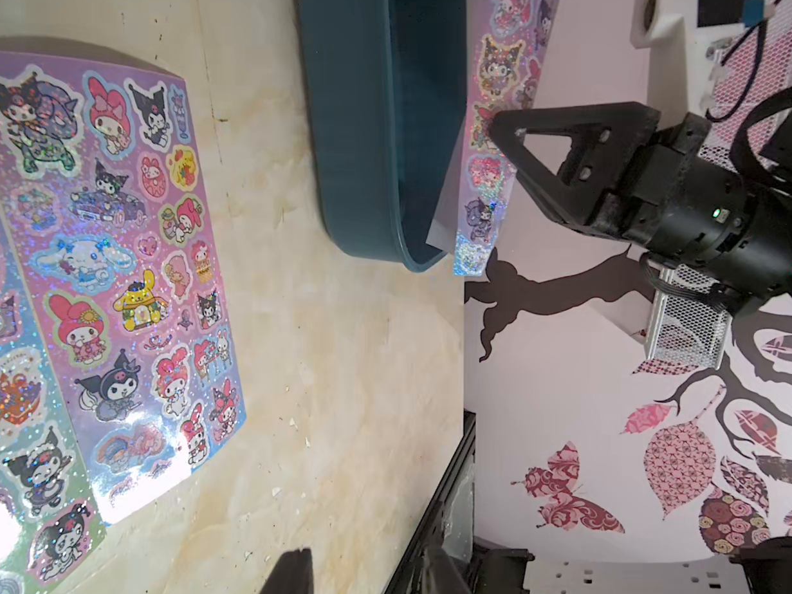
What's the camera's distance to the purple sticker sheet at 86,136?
15.6 cm
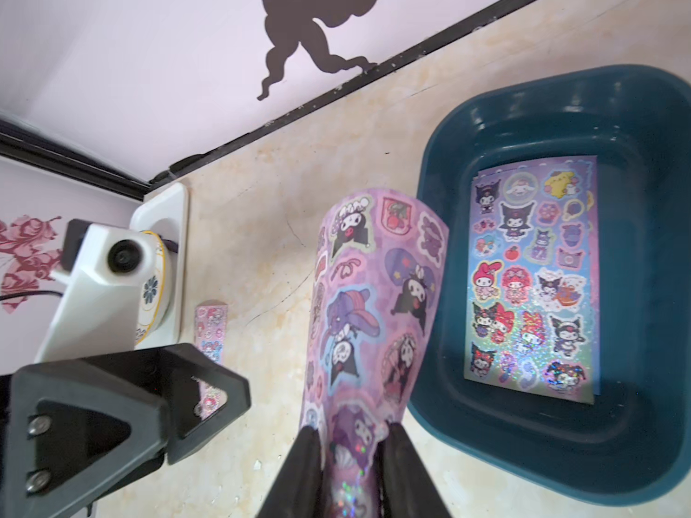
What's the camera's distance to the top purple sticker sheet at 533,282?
24.7 cm
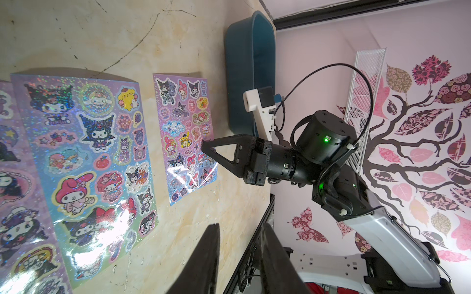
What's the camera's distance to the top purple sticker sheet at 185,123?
24.8 cm
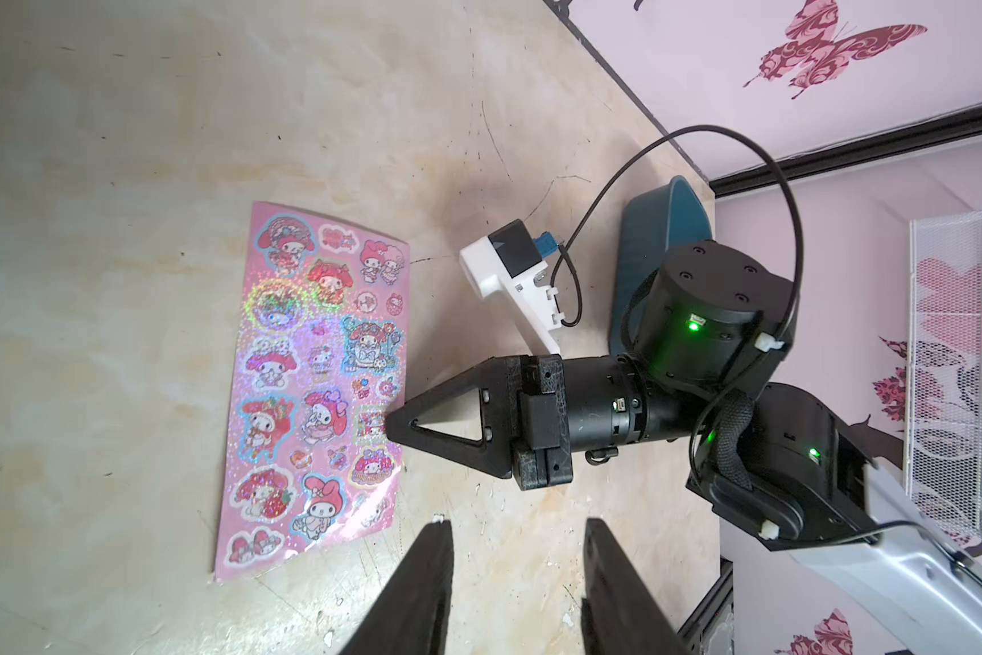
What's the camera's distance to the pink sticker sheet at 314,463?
20.5 cm
